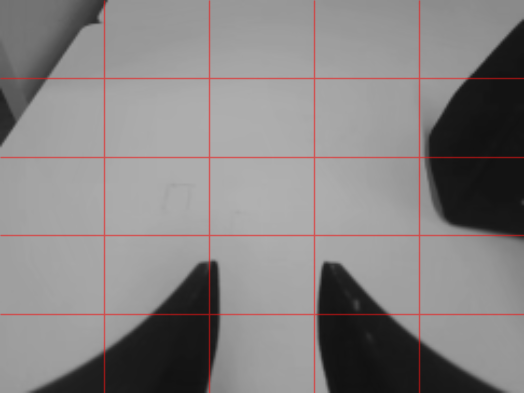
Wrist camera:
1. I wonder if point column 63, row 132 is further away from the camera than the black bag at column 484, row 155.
yes
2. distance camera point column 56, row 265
around 30.1cm
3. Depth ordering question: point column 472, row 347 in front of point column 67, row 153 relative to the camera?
yes
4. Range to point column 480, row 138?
around 32.4cm
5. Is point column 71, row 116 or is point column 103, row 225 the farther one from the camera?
point column 71, row 116
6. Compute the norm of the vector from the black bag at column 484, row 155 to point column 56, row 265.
around 33.5cm
